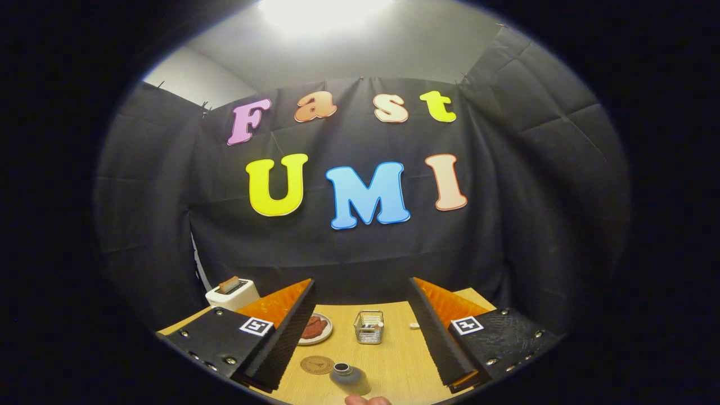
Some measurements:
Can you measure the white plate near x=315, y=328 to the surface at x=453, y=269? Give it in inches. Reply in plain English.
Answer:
The distance of the white plate near x=315, y=328 from the surface at x=453, y=269 is about 25.7 in.
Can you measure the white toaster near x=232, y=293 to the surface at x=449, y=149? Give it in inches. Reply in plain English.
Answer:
The distance of the white toaster near x=232, y=293 from the surface at x=449, y=149 is about 45.2 in.
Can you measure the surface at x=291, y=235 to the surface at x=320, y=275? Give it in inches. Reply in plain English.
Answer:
The distance of the surface at x=291, y=235 from the surface at x=320, y=275 is about 9.3 in.
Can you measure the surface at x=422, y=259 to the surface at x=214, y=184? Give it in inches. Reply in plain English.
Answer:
The distance of the surface at x=422, y=259 from the surface at x=214, y=184 is about 45.2 in.
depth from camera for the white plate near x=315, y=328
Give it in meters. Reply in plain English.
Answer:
The white plate near x=315, y=328 sits 0.456 m from the camera.
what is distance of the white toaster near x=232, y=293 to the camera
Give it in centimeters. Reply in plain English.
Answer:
Looking through the camera, the white toaster near x=232, y=293 is about 43.1 cm away.
